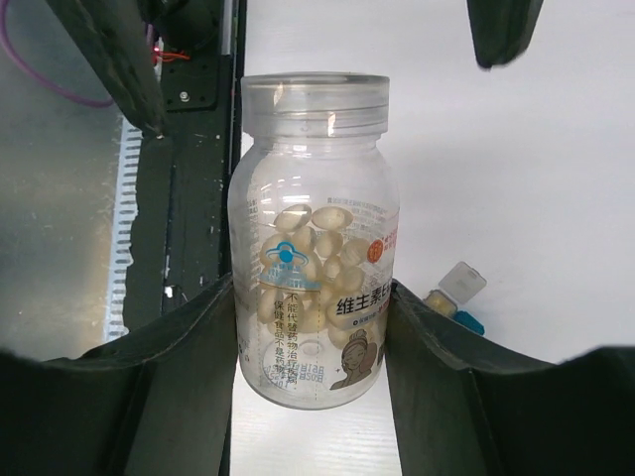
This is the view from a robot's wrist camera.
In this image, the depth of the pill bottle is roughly 94 mm.
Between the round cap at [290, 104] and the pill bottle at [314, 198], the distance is 22 mm.
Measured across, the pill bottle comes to 47 mm.
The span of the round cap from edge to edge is 14 mm.
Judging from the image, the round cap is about 35 mm long.
